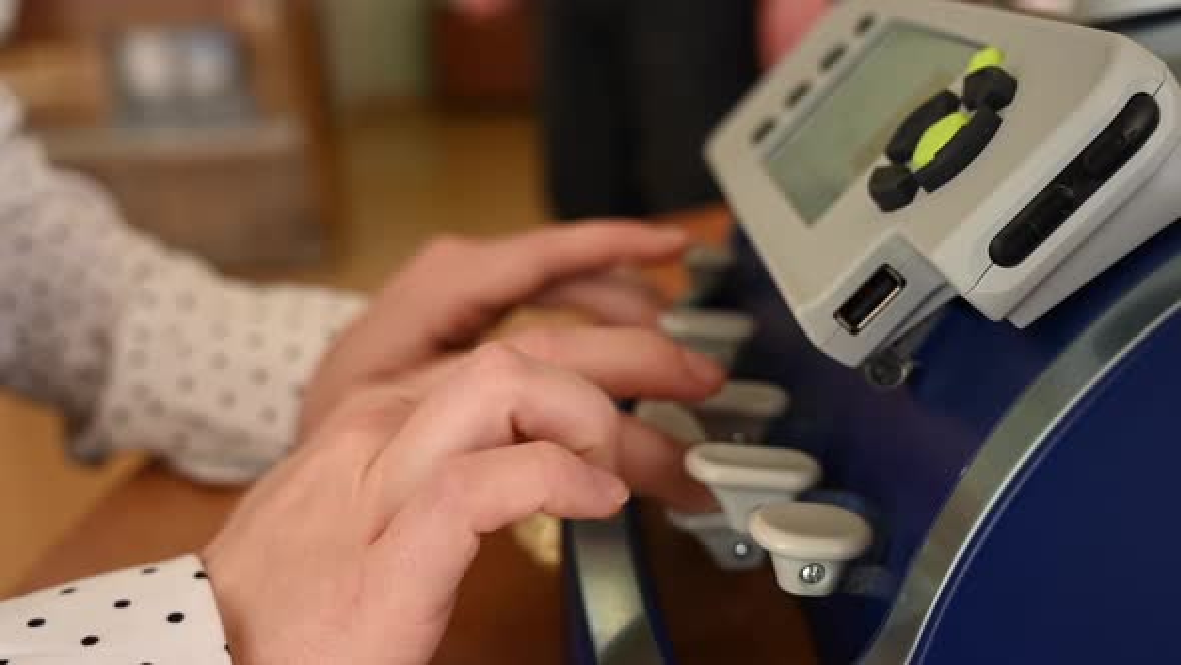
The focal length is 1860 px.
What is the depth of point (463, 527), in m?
0.327
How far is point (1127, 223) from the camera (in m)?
0.308
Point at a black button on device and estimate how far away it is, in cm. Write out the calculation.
Position in the image: (1077, 183)
Edges: (995, 263), (1155, 103)
Span in pixels = √((1155 − 995)² + (263 − 103)²) = 226 px
True span ≈ 3.7 cm
Depth = focal length × true span / span in pixels = 1860 × 3.7 / 226 = 30.5 cm
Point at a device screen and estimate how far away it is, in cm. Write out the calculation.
Position in the image: (863, 115)
Edges: (785, 195), (943, 35)
Span in pixels = √((943 − 785)² + (195 − 35)²) = 225 px
True span ≈ 4.8 cm
Depth = focal length × true span / span in pixels = 1860 × 4.8 / 225 = 39.7 cm
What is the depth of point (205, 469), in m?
0.499
